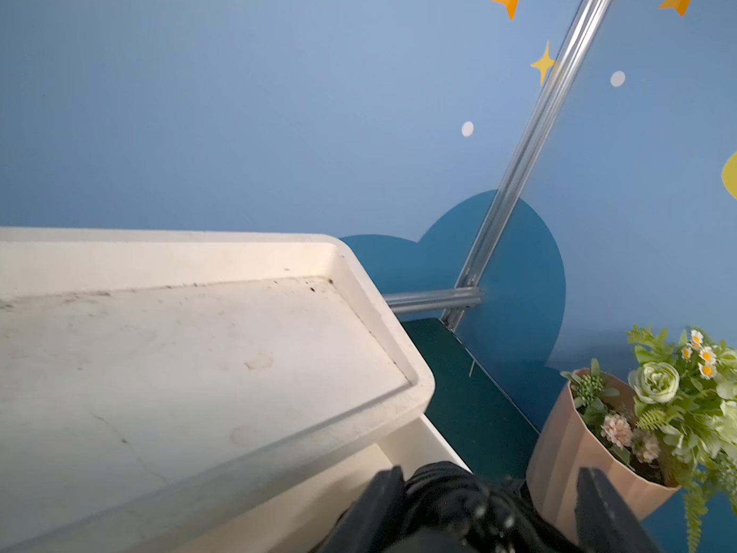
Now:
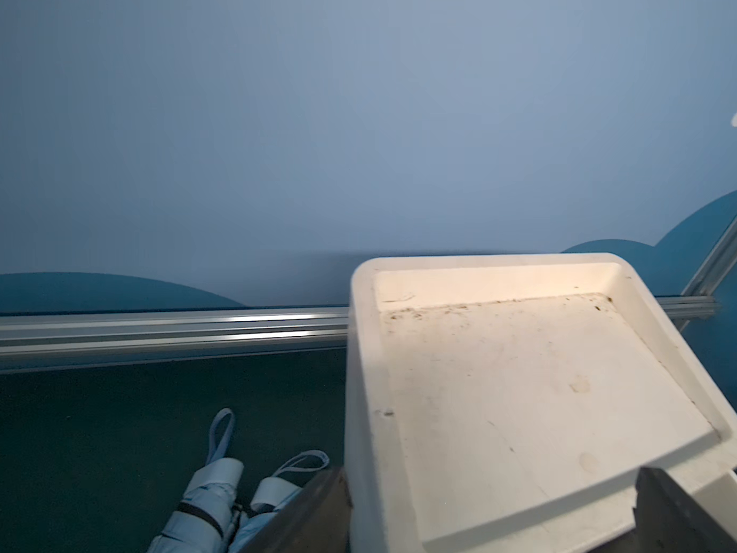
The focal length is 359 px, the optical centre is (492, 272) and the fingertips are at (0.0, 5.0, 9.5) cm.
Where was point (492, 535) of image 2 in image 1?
[44, 539]
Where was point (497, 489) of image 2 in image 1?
[83, 488]
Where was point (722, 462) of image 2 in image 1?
[400, 405]
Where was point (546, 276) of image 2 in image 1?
[237, 256]
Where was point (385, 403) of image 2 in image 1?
out of view
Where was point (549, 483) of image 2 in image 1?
[174, 467]
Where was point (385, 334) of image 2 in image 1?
out of view
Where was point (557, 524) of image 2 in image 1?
[156, 504]
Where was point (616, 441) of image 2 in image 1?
[288, 409]
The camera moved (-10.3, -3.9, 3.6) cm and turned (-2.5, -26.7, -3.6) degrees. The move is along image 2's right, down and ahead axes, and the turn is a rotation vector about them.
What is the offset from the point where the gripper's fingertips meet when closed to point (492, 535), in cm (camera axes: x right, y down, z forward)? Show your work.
In image 1: (44, 539)
Lens distortion: small
With the camera's turn undone = (44, 539) rotated by (2.5, 26.7, 3.6) degrees = (324, 423)
Shift in x = 324 − 492 = -168 px
Pixels from centre = 324 − 492 = -168 px
Depth = (focal length × move right − pixels from centre × move ahead) ÷ shift = (359 × (-10.3) − (-168) × 3.6) ÷ (-168) = (-3697.7 − (-604.8)) ÷ (-168) = -3092.9 ÷ (-168) = 18.4 cm
Right of the camera ≈ 0.0 cm
Down from the camera ≈ 12.5 cm
From the fingertips = (right, down, depth) − fingertips = (0.0, 12.5, 18.4) − (0.0, 5.0, 9.5) = (0.0, 7.5, 8.9) cm
Between the fingers? no
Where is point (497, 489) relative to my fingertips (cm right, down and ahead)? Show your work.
In image 1: (83, 488)
Lens distortion: small
With the camera's turn undone = (83, 488) rotated by (2.5, 26.7, 3.6) degrees = (343, 395)
Shift in x = 343 − 497 = -154 px
Pixels from centre = 343 − 492 = -149 px
Depth = (focal length × move right − pixels from centre × move ahead) ÷ shift = (359 × (-10.3) − (-149) × 3.6) ÷ (-154) = (-3697.7 − (-536.4)) ÷ (-154) = -3161.3 ÷ (-154) = 20.5 cm
Right of the camera ≈ 0.3 cm
Down from the camera ≈ 11.5 cm
From the fingertips = (right, down, depth) − fingertips = (0.3, 11.5, 20.5) − (0.0, 5.0, 9.5) = (0.3, 6.5, 11.0) cm
Between the fingers? no
